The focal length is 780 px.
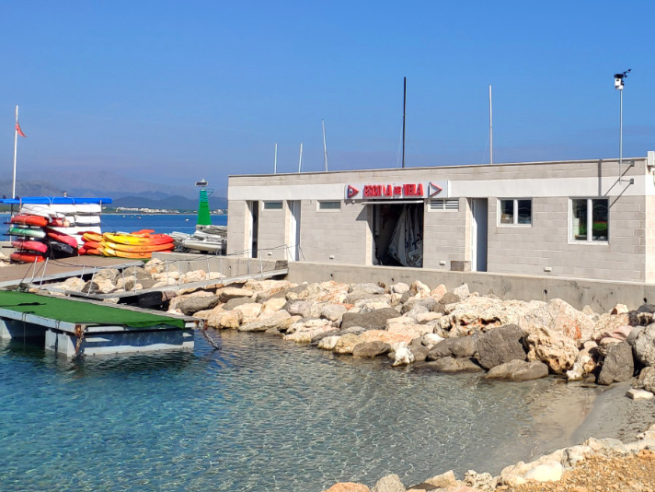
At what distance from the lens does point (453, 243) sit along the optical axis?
25.3 meters

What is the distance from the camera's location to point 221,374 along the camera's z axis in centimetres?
1815

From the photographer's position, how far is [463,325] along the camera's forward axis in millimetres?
19711

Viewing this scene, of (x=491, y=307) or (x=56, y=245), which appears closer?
(x=491, y=307)

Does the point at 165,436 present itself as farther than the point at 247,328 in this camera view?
No

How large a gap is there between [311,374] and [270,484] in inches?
278

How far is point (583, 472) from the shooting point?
782cm

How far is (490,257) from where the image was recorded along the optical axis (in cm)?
2430

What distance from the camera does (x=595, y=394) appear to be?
48.4 ft

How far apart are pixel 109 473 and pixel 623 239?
49.5 feet

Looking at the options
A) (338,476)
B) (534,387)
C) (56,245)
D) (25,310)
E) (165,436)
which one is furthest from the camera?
(56,245)

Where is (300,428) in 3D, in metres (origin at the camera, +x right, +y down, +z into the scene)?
(-0.45, 3.10, 13.37)

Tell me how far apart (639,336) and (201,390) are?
360 inches

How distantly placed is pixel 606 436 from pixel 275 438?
5231 mm

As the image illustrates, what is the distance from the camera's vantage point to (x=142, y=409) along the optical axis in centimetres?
1518

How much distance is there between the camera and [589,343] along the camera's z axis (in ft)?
56.5

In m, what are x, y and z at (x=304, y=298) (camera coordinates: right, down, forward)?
(-0.73, 1.75, 25.92)

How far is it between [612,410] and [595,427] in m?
1.13

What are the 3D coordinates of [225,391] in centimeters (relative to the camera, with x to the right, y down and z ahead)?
(-210, 301, 1645)

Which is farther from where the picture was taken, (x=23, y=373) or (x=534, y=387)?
(x=23, y=373)

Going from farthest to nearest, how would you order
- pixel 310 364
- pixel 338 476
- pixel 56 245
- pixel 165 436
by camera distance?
pixel 56 245 → pixel 310 364 → pixel 165 436 → pixel 338 476

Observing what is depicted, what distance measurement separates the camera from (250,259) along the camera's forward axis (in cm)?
3031

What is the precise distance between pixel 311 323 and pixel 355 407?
7.95 meters
